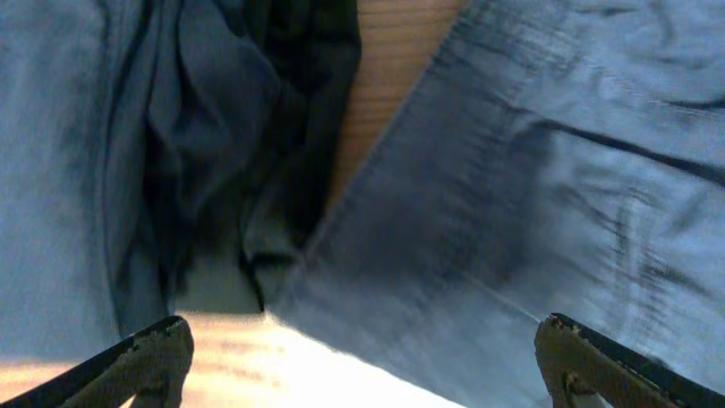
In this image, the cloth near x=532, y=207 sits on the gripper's right.
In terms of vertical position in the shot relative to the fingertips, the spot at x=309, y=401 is further down.
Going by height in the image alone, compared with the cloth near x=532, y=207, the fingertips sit lower.
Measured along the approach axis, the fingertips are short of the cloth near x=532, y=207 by 81 millimetres.
